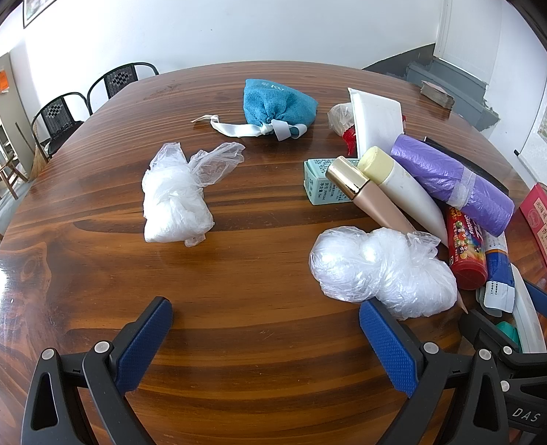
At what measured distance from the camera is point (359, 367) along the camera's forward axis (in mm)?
93

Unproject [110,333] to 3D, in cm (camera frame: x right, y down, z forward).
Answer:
(-9.6, 6.4, 9.5)

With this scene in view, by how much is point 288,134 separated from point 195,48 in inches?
69.32

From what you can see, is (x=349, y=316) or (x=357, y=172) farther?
(x=357, y=172)

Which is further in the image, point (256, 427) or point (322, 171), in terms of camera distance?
point (322, 171)

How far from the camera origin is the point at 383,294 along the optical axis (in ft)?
0.315

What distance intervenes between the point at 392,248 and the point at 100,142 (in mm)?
371

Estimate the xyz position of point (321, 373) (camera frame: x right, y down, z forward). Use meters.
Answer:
(0.024, 0.074, 0.092)

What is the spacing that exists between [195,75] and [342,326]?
566 millimetres

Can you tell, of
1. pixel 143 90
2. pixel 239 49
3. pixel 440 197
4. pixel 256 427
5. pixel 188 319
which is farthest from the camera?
pixel 239 49

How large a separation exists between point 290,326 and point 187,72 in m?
0.625

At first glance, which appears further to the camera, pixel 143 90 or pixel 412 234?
pixel 143 90

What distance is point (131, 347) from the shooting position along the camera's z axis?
0.063m

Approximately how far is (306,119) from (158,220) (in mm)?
168

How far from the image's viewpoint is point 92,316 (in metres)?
0.100

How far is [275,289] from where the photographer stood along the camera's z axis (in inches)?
4.77

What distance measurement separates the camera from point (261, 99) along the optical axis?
194 millimetres

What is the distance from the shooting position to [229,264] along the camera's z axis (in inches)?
5.14

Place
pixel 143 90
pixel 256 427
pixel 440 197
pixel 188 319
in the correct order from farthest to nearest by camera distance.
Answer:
pixel 143 90, pixel 440 197, pixel 188 319, pixel 256 427

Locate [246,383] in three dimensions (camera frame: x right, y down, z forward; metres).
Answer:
(-0.012, 0.077, 0.088)

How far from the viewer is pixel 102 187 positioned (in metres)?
0.177

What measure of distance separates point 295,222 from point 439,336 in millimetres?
125

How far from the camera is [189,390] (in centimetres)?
8.2
